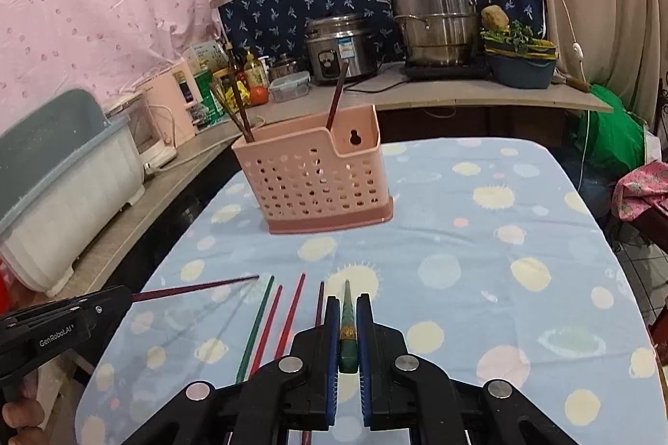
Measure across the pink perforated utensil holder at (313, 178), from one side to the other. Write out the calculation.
Real size ≈ 16.3 cm
Opposite edges: (301, 116), (323, 231)
Apparent size = sqrt((323 - 301)^2 + (231 - 116)^2) = 117 px
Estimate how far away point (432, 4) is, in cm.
68.0
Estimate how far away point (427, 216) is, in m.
0.392
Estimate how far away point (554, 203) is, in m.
0.354
